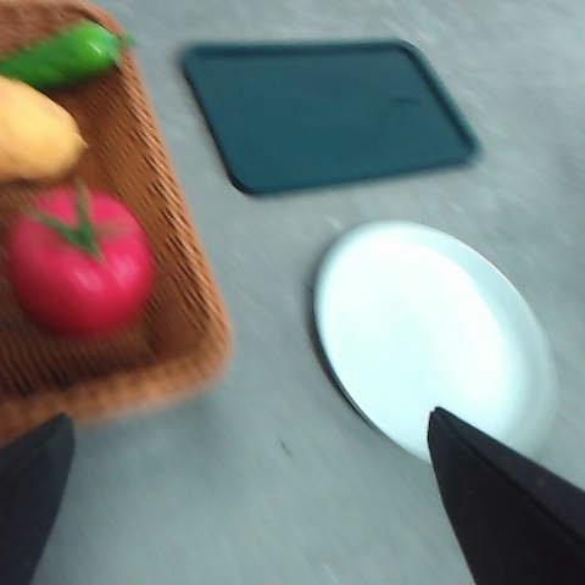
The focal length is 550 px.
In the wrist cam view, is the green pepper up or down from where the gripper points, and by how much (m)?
Should be 0.092m up.
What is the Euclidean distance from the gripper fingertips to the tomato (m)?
Around 0.192m, I'd say.
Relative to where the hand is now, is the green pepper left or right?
I'd say left.
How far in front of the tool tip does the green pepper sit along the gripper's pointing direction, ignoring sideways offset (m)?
That'd be 0.292m.
